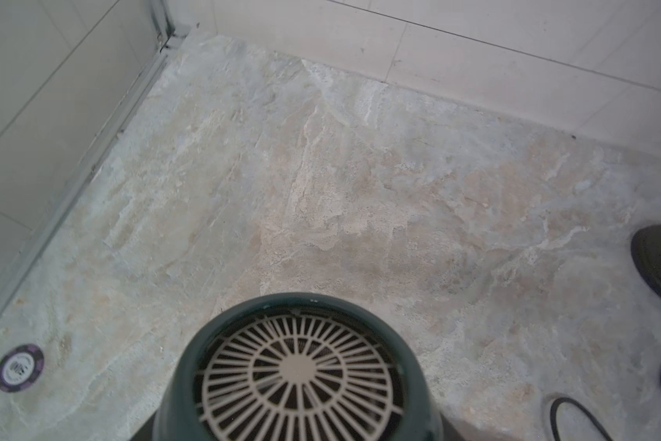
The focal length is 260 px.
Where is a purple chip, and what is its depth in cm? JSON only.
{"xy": [18, 368], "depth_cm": 24.5}
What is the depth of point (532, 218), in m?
0.352
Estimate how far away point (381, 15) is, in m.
0.393
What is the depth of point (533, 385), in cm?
27.9
